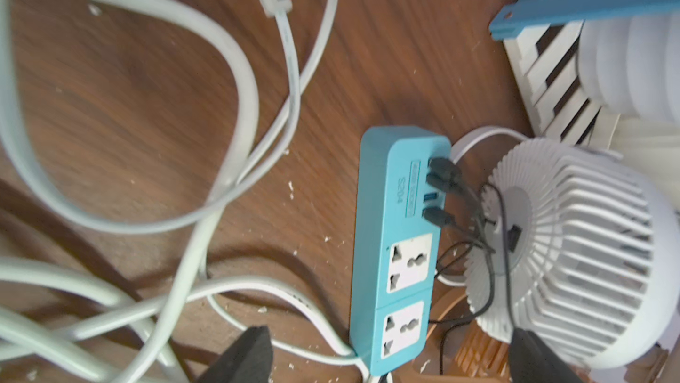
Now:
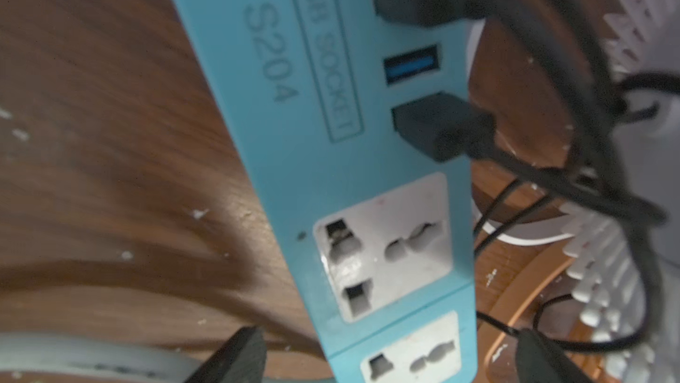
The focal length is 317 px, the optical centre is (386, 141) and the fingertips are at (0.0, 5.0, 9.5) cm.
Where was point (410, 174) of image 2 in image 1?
[423, 232]
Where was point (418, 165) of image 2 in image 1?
[426, 229]
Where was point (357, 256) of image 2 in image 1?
[399, 262]
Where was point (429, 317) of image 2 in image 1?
[413, 301]
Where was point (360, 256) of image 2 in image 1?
[399, 262]
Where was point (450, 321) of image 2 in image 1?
[420, 306]
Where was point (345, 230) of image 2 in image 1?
[397, 250]
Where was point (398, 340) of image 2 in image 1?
[400, 309]
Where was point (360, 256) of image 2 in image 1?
[399, 262]
